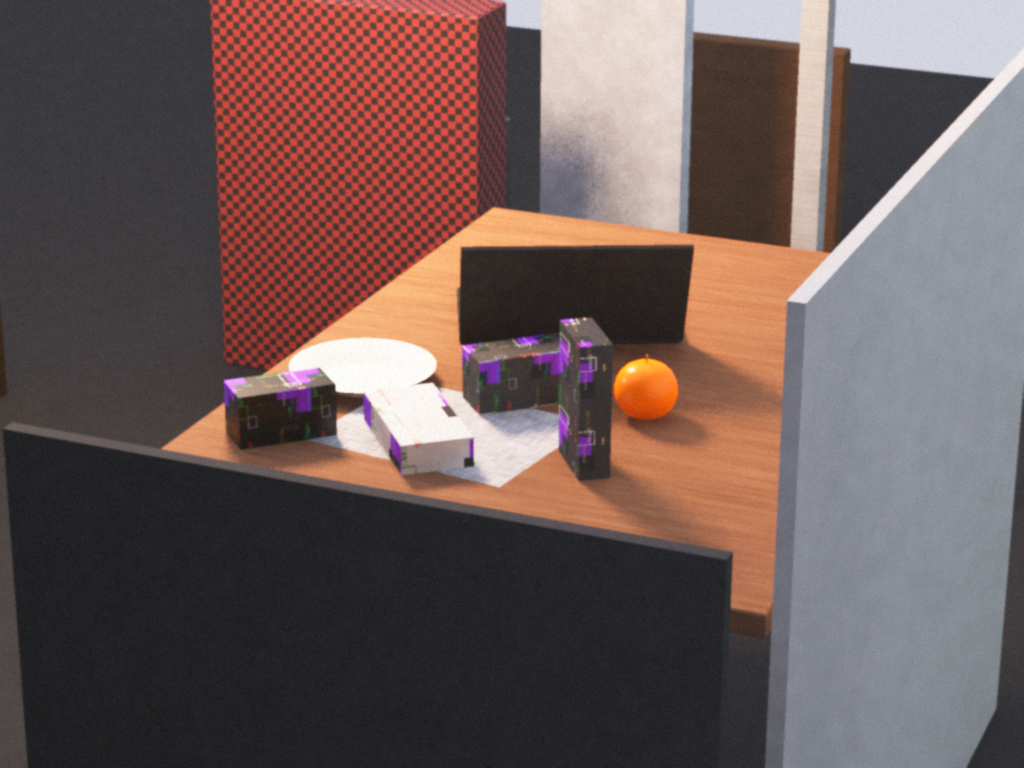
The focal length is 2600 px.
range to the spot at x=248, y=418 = 10 feet.
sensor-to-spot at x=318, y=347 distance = 11 feet.
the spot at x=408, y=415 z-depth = 10 feet.
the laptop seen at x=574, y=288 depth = 11 feet.
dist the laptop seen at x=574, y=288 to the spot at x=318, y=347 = 1 foot.
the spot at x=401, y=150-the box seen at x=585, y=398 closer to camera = The box seen at x=585, y=398.
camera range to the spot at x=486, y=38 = 16 feet.
